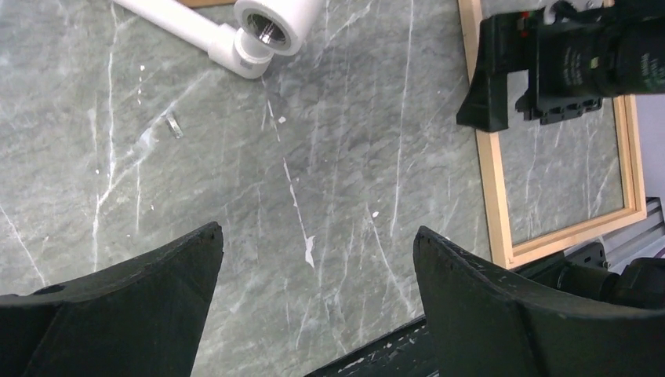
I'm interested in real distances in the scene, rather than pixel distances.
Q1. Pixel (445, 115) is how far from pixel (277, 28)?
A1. 29.3 cm.

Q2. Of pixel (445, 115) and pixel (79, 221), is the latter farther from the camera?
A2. No.

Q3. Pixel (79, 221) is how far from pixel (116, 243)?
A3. 3.2 cm.

